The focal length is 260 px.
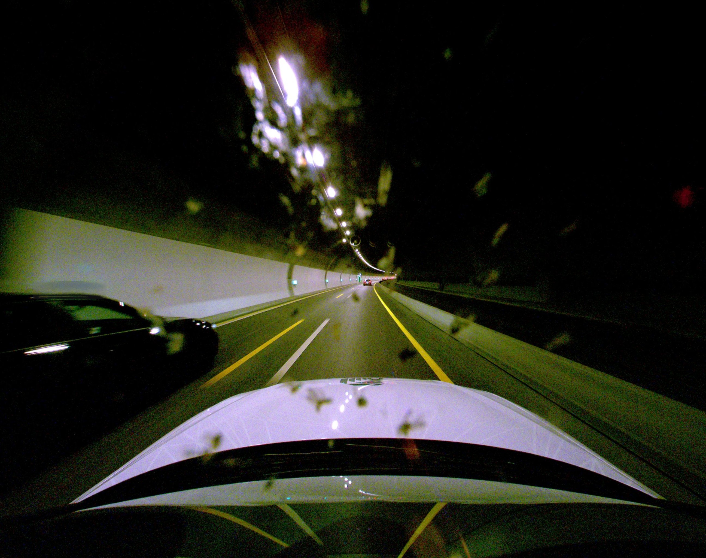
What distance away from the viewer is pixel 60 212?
232 inches

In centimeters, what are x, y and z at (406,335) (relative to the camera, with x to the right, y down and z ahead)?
(127, 150, 694)

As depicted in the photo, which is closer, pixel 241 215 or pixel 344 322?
pixel 344 322

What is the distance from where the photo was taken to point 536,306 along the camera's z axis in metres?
12.6

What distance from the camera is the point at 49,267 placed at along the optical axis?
5.90 m

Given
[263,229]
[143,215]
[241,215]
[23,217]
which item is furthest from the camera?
[263,229]

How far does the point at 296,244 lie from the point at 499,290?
16402mm

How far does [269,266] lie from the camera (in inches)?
765

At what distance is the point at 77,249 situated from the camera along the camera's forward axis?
6.44m

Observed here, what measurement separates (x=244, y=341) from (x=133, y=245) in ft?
15.8

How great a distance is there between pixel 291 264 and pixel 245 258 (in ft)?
30.8

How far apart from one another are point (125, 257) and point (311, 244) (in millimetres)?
19417

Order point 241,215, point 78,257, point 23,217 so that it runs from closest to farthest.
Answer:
point 23,217, point 78,257, point 241,215

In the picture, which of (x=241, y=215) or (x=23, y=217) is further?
(x=241, y=215)

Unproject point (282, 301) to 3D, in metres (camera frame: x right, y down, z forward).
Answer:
(-5.25, 1.65, 18.32)

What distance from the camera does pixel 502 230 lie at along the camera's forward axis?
674 inches

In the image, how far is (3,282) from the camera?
5.17 metres

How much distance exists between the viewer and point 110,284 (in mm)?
7333

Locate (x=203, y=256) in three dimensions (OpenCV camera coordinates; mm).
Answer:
(-6697, -903, 11457)

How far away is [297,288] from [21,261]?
21679mm

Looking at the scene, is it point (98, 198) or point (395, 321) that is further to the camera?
point (395, 321)

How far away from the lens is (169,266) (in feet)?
31.5

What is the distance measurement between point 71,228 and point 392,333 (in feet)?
27.0
